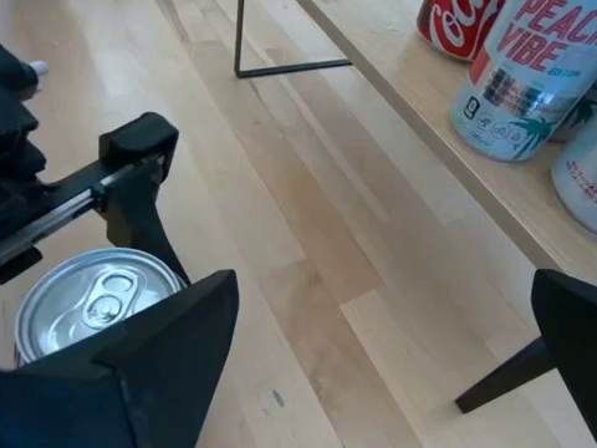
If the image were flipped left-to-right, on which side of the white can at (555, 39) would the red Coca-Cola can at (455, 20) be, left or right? Right.
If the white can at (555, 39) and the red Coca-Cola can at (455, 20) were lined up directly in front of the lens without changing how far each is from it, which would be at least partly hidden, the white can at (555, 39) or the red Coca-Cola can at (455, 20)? The red Coca-Cola can.
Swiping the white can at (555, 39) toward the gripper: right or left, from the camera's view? Left.
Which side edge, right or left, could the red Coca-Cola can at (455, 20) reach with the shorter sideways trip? Right.
